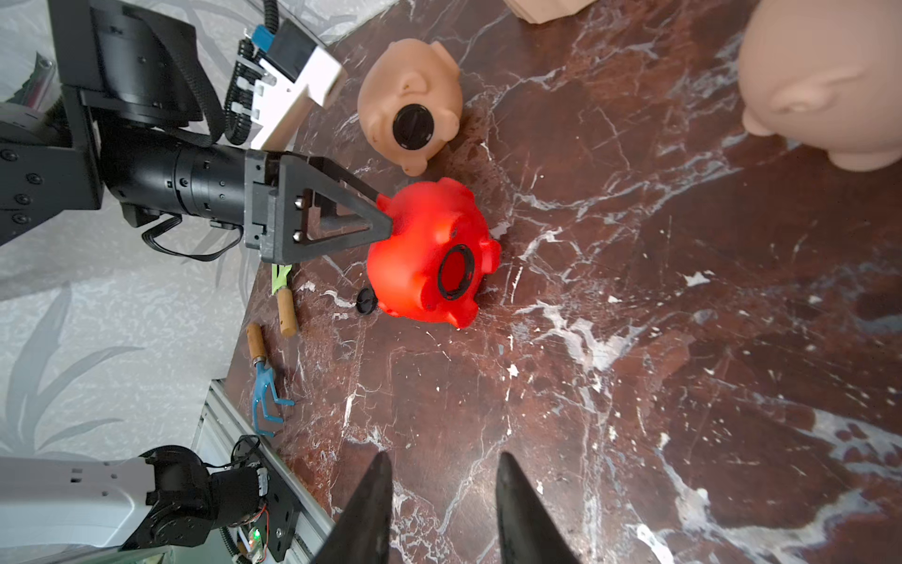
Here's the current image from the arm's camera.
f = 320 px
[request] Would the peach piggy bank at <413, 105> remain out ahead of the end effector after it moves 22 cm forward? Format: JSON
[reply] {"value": true}
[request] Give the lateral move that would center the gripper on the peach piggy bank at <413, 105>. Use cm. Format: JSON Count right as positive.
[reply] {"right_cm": -3}
